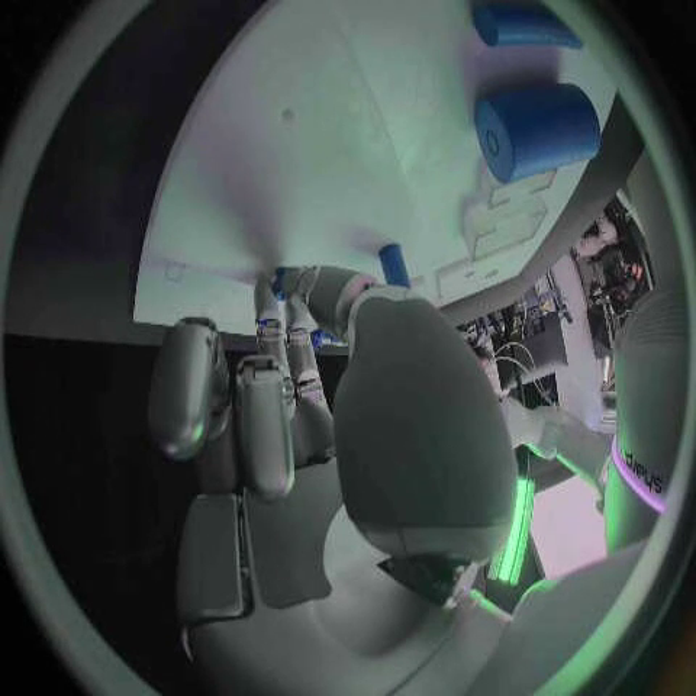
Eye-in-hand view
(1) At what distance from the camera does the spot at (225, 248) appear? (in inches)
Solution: 3.5 in
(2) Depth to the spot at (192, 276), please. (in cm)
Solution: 11.0 cm
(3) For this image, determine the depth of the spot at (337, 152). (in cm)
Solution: 6.7 cm
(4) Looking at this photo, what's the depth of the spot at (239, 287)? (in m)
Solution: 0.141 m
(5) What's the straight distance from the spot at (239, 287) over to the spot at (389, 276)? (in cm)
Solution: 11.5 cm
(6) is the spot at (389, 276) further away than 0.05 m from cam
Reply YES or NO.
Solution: YES
